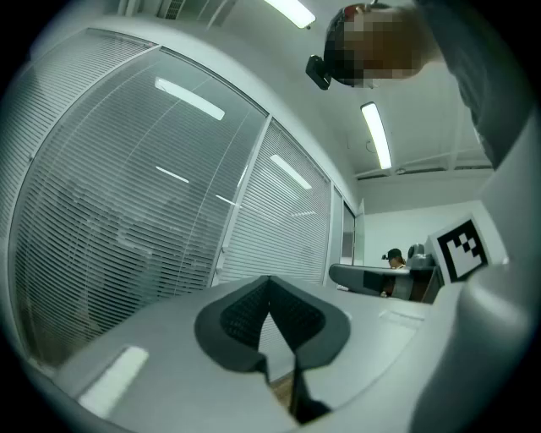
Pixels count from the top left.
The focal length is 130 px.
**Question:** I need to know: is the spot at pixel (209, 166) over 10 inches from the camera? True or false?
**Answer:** True

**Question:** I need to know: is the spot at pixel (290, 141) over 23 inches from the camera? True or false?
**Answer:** True

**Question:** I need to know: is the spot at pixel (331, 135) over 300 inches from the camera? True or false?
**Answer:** False

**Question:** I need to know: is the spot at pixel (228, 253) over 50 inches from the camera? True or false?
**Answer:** False

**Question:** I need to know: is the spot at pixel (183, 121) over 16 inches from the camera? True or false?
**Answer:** True

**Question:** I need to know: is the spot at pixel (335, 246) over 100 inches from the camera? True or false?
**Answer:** False

